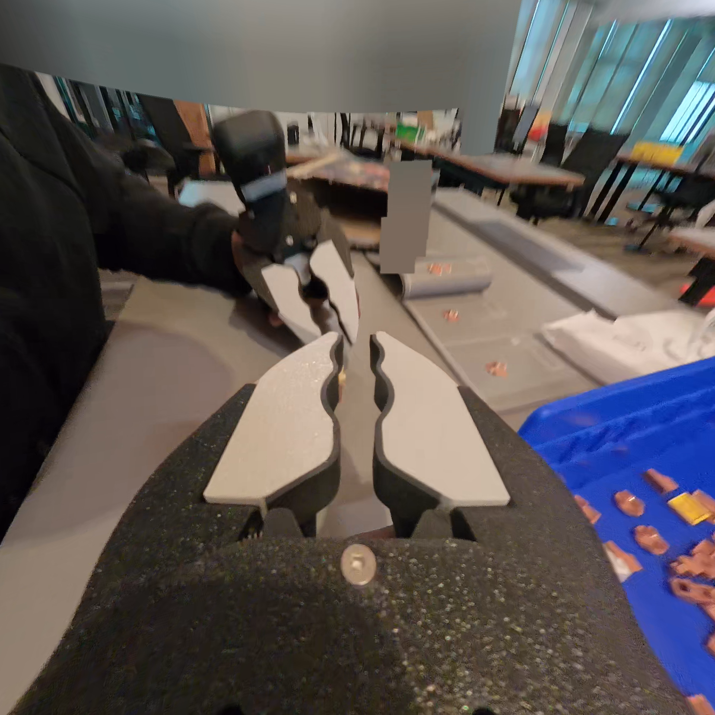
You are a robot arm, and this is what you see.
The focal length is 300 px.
The scene depth at the spot at pixel (365, 360) is 30.0 centimetres.
Of the spot at pixel (700, 316) and the spot at pixel (188, 139), the more remote from the camera is the spot at pixel (188, 139).
The depth of the spot at pixel (607, 137) is 246.9 centimetres.
In this image, the depth of the spot at pixel (266, 326) is roughly 32.7 centimetres.
Of the pair the spot at pixel (415, 147) and the spot at pixel (120, 258), the one farther out is the spot at pixel (415, 147).
